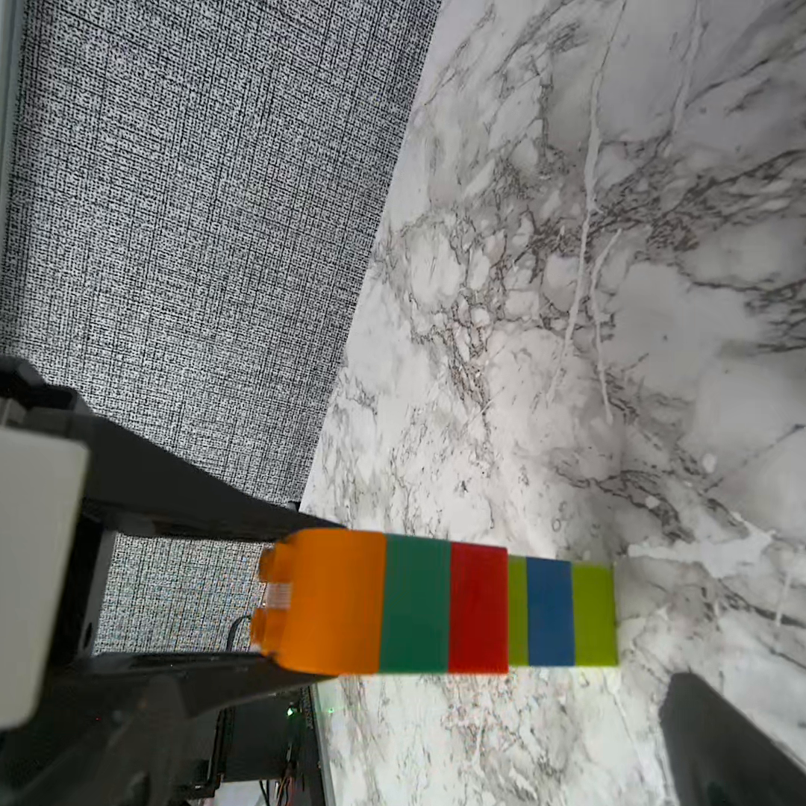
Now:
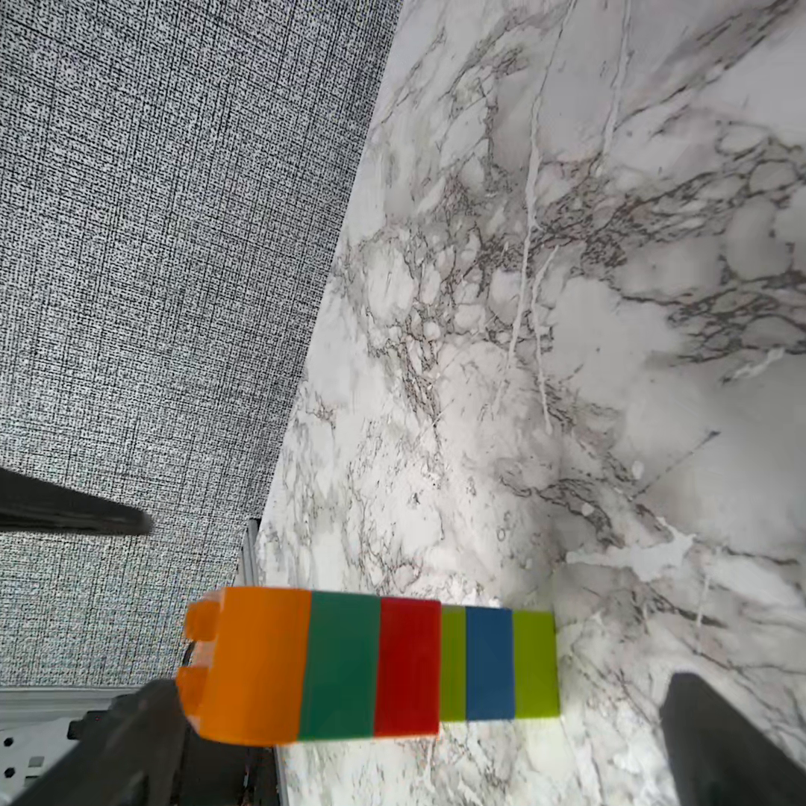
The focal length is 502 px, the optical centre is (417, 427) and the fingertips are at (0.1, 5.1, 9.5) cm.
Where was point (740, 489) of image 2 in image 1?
out of view
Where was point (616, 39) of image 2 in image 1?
[688, 10]
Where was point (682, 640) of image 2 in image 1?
[759, 639]
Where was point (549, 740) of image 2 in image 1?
[608, 734]
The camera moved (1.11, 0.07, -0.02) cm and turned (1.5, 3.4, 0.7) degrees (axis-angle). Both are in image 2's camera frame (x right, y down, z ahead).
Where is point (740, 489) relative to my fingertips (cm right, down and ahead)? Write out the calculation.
Same point in image 1: out of view, so can't triangulate
Estimated depth: about 13.3 cm
Right of the camera = (x - centre x) * depth / focal length = (740 - 417) * 13.3 / 502 = 8.6 cm
Down from the camera = (y - centre y) * depth / focal length = (489 - 427) * 13.3 / 502 = 1.6 cm
From the fingertips = (right, down, depth) - fingertips = (8.6, 1.6, 13.3) - (0.1, 5.1, 9.5) = (8.5, -3.5, 3.8) cm
Between the fingers? no
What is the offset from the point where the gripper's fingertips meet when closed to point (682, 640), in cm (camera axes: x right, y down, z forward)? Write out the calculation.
Same point in image 1: (759, 639)
Lens distortion: small
Without the rotation = (759, 639) rotated by (-1.5, -3.4, -0.7) degrees = (723, 642)
Disparity in x = 723 - 682 = 41 px
Pixels from centre = 723 - 417 = 306 px
Depth = (focal length * move right - pixels from centre * move ahead) / disparity = (502 * 1.11 - 306 * (-0.02)) / 41 = (557.22 - (-6.12)) / 41 = 563.34 / 41 = 13.7 cm
Right of the camera: about 7.3 cm
Down from the camera: about 5.4 cm
From the fingertips = (right, down, depth) - fingertips = (7.3, 5.4, 13.7) - (0.1, 5.1, 9.5) = (7.2, 0.3, 4.2) cm
Between the fingers? no
